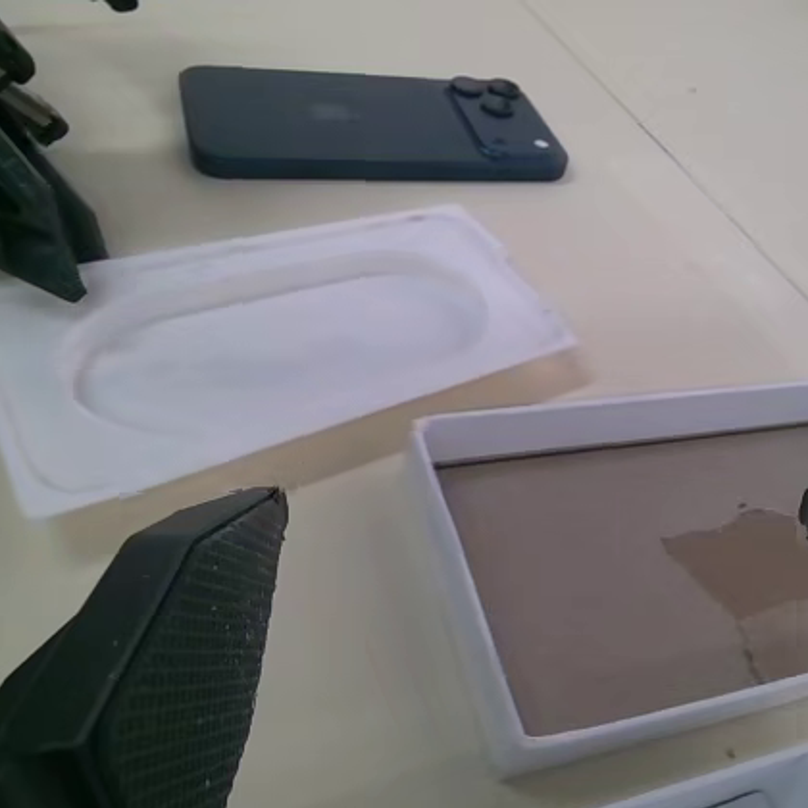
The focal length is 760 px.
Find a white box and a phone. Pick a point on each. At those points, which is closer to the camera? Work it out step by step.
White box: at (516, 431), depth: about 23.3 cm
Phone: at (254, 124), depth: about 31.6 cm
Depths: 23.3 < 31.6
Closer: white box
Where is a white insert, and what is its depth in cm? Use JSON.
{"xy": [208, 354], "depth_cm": 24.2}
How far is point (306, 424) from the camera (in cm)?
23.1
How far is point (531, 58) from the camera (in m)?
0.456
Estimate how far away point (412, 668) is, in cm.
18.7
